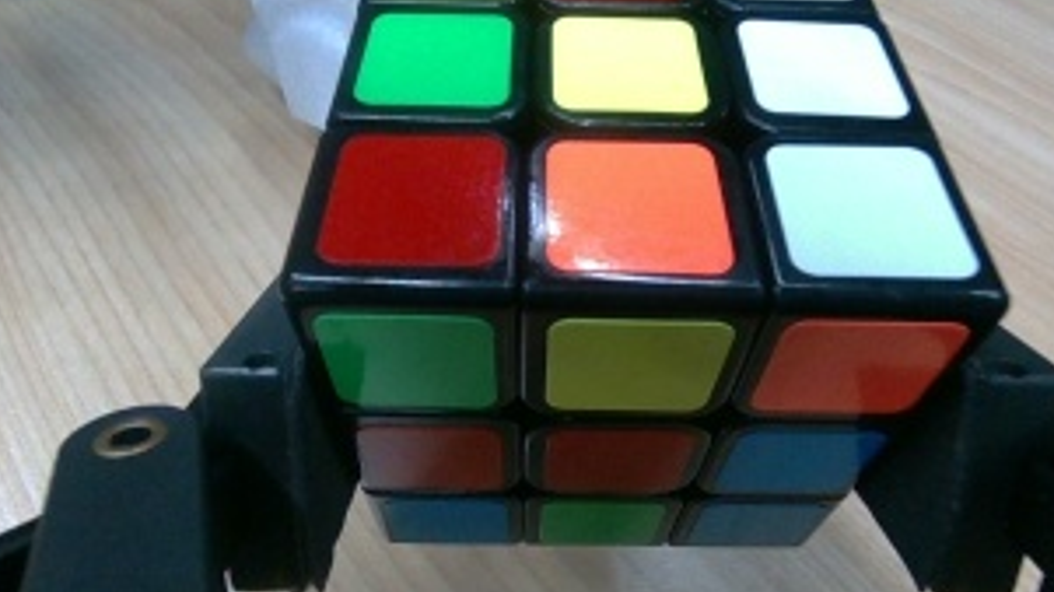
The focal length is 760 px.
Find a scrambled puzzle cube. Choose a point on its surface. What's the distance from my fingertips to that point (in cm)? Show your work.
Where the fingertips would meet: pixel (577, 303), depth ≈ 11.2 cm
Scrambled puzzle cube: pixel (639, 278), depth ≈ 6.4 cm
Ahead = object depth - fingertip depth = 6.4 - 11.2 = -4.8 cm
Right of the fingertips ≈ 0.1 cm
Down from the fingertips ≈ -0.5 cm
Distance = √(ahead² + right² + down²) = √((-4.8)² + 0.1² + (-0.5)²) = 4.8 cm
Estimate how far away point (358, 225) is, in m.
0.07
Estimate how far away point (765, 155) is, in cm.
7.2
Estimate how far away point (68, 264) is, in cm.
19.0
